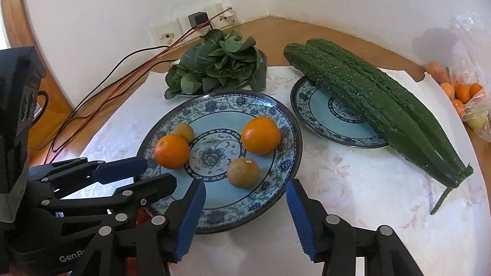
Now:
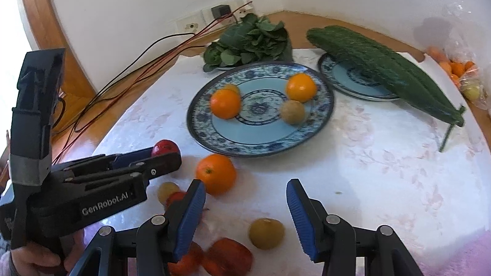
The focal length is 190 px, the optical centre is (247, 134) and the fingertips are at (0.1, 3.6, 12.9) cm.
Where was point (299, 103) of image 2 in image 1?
[255, 159]
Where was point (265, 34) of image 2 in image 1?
[229, 56]
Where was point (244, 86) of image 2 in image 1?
[201, 122]
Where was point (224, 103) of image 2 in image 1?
[169, 154]
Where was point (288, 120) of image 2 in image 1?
[237, 183]
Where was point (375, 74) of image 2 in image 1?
[363, 113]
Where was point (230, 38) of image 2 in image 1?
[191, 60]
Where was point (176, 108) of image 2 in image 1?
[133, 143]
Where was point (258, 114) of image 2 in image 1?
[209, 166]
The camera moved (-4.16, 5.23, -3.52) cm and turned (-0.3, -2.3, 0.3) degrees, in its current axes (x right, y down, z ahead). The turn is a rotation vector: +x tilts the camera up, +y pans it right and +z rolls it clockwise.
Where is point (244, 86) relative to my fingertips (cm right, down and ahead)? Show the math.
Same point in image 1: (201, 122)
Lens distortion: small
Without the rotation = (201, 122) rotated by (0.3, 2.3, -0.3) degrees = (209, 121)
Disparity in x = 209 − 244 = -35 px
Pixels from centre = 209 − 247 = -38 px
Depth = (focal length × move right − pixels from centre × move ahead) ÷ disparity = (190 × (-4.16) − (-38) × (-3.52)) ÷ (-35) = (-790.4 − 133.76) ÷ (-35) = -924.16 ÷ (-35) = 26.4 cm
Right of the camera ≈ -0.4 cm
Down from the camera ≈ -6.9 cm
Offset = (right, down, depth) − fingertips = (-0.4, -6.9, 26.4) − (0.1, 3.6, 12.9) = (-0.5, -10.5, 13.5) cm
If I closed now, would that point be between the fingertips? no
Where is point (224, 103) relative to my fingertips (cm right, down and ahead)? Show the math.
Same point in image 1: (169, 154)
Lens distortion: small
Without the rotation = (169, 154) rotated by (0.3, 2.3, -0.3) degrees = (178, 153)
Disparity in y = 153 − 103 = 50 px
Pixels from centre = 153 − 134 = 19 px
Depth = (focal length × move down − pixels from centre × move ahead) ÷ disparity = (190 × 5.23 − 19 × (-3.52)) ÷ 50 = (993.7 − (-66.88)) ÷ 50 = 1060.58 ÷ 50 = 21.2 cm
Right of the camera = (x − centre x) × depth ÷ focal length = (224 − 247) × 21.2 ÷ 190 = -2.6 cm
Down from the camera = (y − centre y) × depth ÷ focal length = (103 − 134) × 21.2 ÷ 190 = -3.5 cm
Offset = (right, down, depth) − fingertips = (-2.6, -3.5, 21.2) − (0.1, 3.6, 12.9) = (-2.7, -7.1, 8.3) cm
If I closed now, would that point be between the fingertips? no
